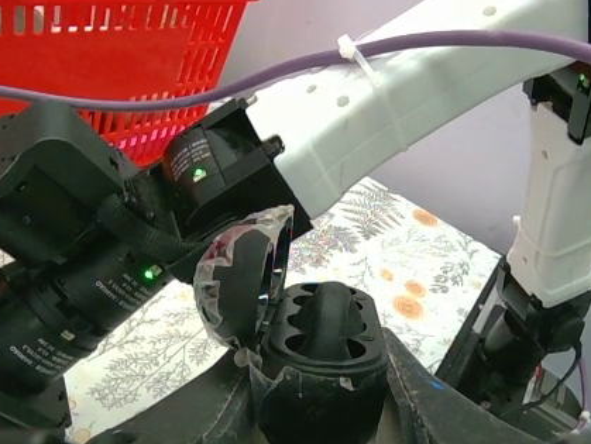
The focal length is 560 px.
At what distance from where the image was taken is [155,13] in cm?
55.3

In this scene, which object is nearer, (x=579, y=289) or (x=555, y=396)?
(x=579, y=289)

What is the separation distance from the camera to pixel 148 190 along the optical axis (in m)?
0.30

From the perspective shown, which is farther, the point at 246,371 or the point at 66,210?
the point at 66,210

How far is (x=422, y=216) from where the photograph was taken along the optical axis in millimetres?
817

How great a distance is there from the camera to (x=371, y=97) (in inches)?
11.27

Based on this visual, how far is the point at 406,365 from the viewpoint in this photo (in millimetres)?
107

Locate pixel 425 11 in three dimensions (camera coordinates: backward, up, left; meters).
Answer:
(-0.299, 0.111, -0.069)

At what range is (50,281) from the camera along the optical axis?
29.3 centimetres

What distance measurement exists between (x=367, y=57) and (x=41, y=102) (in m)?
0.16

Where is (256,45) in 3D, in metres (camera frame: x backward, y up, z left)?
(-0.935, 0.286, 0.063)

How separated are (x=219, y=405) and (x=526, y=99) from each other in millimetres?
764

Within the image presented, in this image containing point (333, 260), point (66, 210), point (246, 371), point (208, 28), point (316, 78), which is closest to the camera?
point (246, 371)

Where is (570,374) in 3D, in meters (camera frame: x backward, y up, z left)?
(-0.606, -0.175, -0.318)

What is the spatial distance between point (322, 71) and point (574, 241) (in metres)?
0.27

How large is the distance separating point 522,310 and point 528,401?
0.12 m

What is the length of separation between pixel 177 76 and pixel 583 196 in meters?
0.44

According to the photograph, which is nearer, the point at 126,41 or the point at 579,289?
the point at 579,289

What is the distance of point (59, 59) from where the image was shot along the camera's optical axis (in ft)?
1.67

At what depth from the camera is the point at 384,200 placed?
32.23 inches

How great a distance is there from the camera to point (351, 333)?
0.11 m

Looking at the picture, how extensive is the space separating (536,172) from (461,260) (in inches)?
14.05

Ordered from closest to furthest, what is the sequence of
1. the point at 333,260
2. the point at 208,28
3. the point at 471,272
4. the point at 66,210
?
1. the point at 66,210
2. the point at 208,28
3. the point at 333,260
4. the point at 471,272
